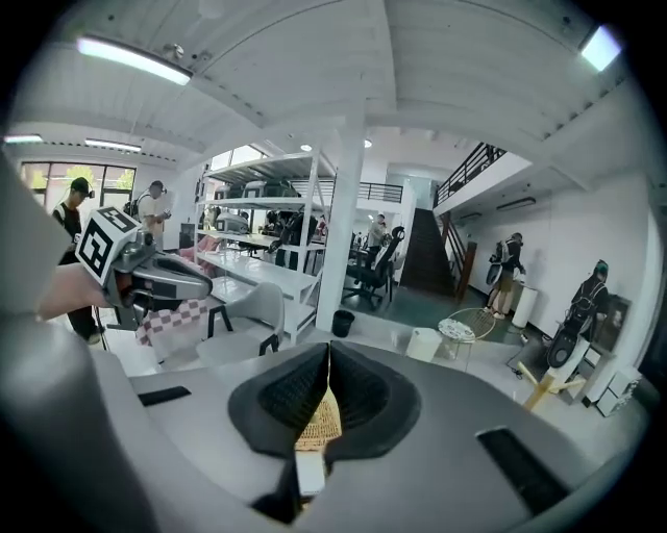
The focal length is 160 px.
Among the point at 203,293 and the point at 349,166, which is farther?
the point at 349,166

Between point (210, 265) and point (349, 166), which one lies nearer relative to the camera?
point (349, 166)

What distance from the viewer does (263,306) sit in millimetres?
1026

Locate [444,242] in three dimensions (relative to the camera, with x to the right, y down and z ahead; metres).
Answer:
(3.599, -0.696, 4.360)

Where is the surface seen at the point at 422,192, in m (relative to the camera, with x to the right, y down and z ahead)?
(4.421, -3.482, 6.621)

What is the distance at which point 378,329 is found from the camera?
1.821 metres

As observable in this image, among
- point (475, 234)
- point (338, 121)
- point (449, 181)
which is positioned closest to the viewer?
point (338, 121)

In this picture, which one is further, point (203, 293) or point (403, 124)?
point (403, 124)

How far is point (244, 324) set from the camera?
1690 mm

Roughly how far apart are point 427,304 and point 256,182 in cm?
311.0

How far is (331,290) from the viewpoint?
1837 mm

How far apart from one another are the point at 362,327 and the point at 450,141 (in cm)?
786.1

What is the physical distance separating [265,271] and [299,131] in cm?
197.4

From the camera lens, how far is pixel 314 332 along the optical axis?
182.3 centimetres

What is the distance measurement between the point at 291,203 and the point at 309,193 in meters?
0.204

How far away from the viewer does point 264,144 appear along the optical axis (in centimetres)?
555.3

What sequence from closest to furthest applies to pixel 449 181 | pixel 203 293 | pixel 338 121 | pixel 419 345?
pixel 203 293
pixel 419 345
pixel 338 121
pixel 449 181

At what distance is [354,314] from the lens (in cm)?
190.8

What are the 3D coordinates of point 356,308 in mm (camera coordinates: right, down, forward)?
(335, 584, 1994)

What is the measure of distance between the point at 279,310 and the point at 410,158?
7.744 meters

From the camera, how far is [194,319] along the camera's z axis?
1.128m

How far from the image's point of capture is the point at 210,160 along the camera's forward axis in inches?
158.31

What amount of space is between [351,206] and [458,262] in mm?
3423
